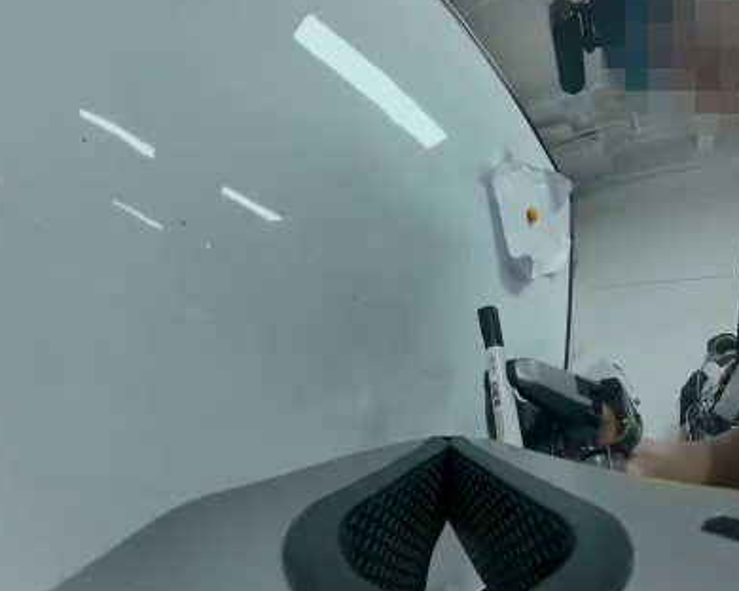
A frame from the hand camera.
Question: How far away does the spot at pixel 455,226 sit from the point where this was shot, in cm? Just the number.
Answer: 31.3

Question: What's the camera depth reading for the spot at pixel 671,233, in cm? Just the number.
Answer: 131.2

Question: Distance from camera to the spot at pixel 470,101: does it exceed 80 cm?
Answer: No.

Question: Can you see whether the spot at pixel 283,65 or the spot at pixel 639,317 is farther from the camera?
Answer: spot at pixel 639,317

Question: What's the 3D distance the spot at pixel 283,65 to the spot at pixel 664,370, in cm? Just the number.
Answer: 219.0

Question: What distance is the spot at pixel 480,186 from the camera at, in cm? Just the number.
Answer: 35.3

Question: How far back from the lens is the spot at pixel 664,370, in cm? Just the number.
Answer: 114.8

